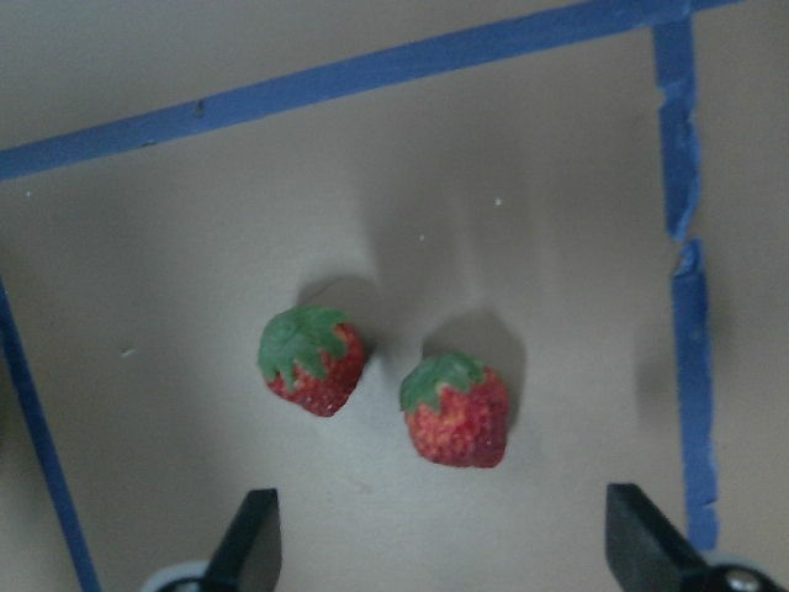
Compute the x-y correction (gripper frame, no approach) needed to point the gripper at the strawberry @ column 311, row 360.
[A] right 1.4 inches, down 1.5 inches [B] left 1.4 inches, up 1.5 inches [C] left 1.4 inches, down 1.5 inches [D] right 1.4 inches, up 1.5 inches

[B]

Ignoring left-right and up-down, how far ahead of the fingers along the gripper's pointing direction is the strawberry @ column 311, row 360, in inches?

0.3 inches

